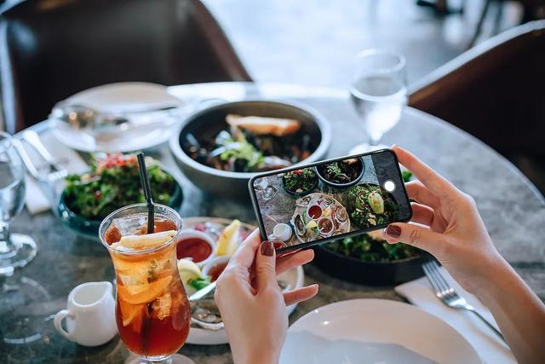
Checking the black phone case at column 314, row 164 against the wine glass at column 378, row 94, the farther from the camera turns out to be the wine glass.
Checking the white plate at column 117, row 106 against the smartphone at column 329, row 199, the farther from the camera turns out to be the white plate.
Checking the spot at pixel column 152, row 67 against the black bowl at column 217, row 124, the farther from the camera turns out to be the spot at pixel column 152, row 67.
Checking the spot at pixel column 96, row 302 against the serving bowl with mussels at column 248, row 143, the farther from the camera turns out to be the serving bowl with mussels at column 248, row 143.
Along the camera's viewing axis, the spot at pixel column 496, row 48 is 148 cm out.
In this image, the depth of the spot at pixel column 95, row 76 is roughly 164 cm.
